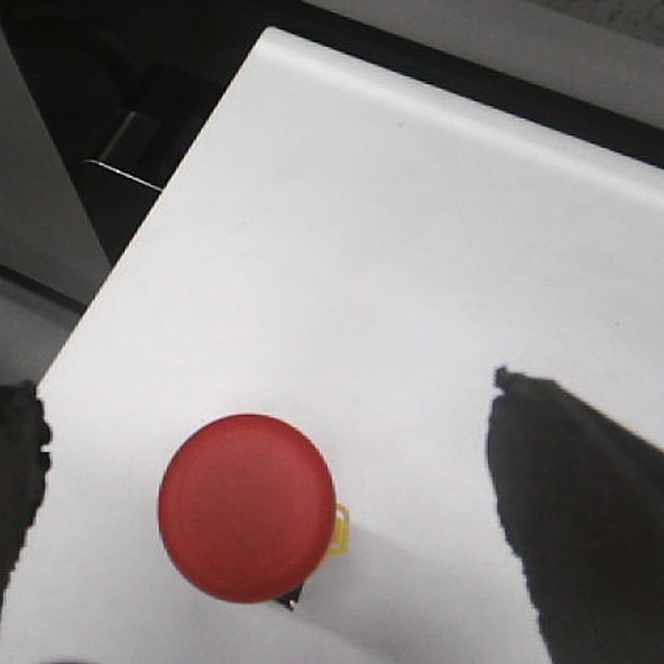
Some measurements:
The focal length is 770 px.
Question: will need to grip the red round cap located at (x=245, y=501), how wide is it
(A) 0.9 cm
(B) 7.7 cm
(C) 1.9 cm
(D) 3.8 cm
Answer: (D)

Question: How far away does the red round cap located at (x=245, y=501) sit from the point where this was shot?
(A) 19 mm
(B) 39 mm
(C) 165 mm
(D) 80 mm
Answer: (C)

